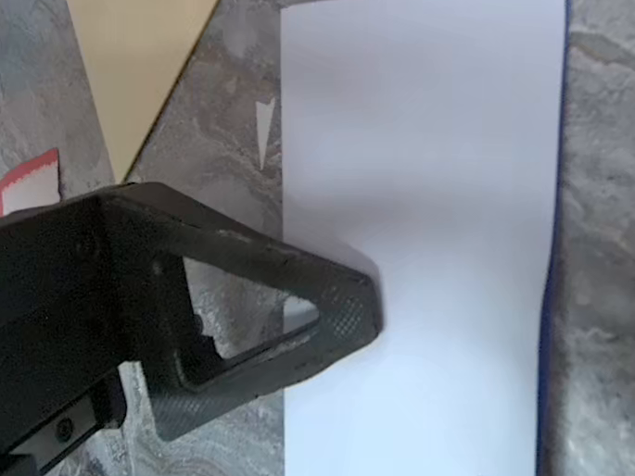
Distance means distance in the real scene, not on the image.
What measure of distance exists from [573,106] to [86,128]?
0.828 ft

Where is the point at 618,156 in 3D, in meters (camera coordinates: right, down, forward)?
(0.054, -0.014, 0.103)

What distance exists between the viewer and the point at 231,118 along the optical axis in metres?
0.207

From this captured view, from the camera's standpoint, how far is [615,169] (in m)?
0.105

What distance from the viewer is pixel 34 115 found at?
0.371 meters

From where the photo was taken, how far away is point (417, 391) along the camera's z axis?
0.497 ft

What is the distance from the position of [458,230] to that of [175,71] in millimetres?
140

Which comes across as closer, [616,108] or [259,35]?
[616,108]

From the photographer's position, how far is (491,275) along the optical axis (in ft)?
0.426

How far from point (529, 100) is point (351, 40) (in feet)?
0.185

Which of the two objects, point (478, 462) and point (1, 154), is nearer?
point (478, 462)

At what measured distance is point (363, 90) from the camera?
0.510 feet

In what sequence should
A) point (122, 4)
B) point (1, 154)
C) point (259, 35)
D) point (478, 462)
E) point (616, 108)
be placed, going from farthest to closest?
1. point (1, 154)
2. point (122, 4)
3. point (259, 35)
4. point (478, 462)
5. point (616, 108)

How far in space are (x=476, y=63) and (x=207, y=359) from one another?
0.107 metres

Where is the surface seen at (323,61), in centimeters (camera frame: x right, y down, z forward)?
(0.2, -4.5, 16.7)

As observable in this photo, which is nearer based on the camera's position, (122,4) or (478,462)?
(478,462)

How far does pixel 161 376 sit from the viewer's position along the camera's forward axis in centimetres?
18.1

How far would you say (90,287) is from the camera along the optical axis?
0.175 meters

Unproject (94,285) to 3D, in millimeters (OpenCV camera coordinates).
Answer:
(-56, 10, 177)

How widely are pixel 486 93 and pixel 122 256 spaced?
0.106 m

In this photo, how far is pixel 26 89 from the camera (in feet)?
1.245

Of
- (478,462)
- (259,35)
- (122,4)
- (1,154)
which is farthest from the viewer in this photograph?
(1,154)

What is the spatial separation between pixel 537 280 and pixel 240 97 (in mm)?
117
